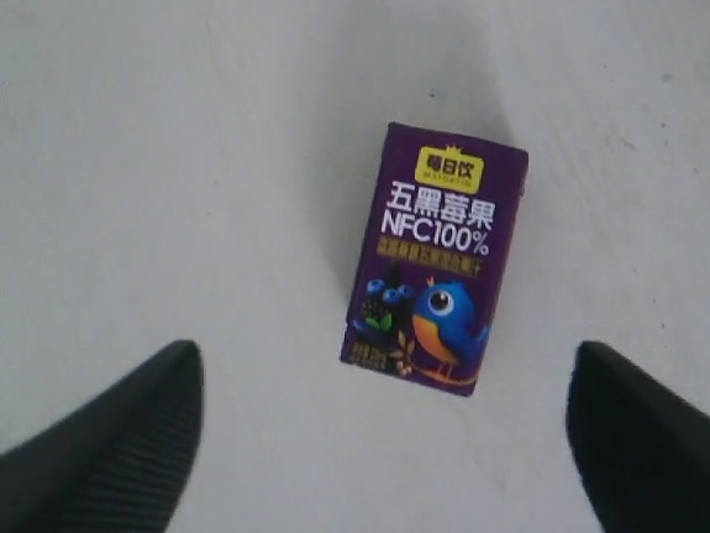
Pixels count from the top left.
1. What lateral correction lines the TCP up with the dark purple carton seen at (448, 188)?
Right by 2.1 centimetres.
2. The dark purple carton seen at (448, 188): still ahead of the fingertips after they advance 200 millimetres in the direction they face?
No.
